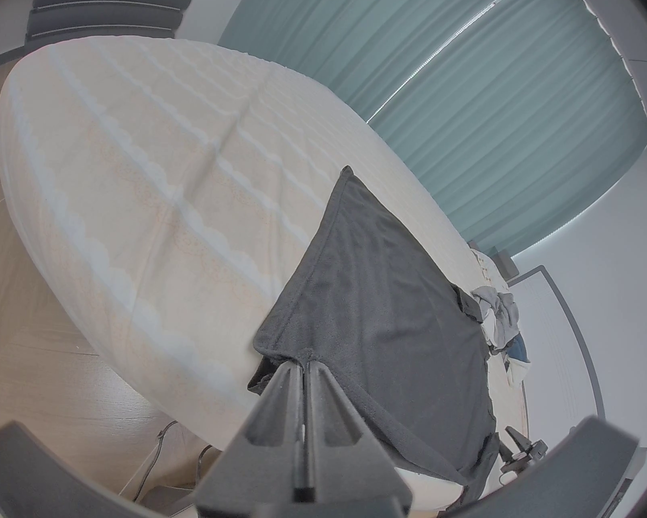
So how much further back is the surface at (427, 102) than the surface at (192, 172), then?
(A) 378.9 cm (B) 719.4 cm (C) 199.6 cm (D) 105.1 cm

D

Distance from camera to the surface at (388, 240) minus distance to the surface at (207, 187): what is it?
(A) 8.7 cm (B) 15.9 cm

B

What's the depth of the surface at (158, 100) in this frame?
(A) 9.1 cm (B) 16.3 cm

B

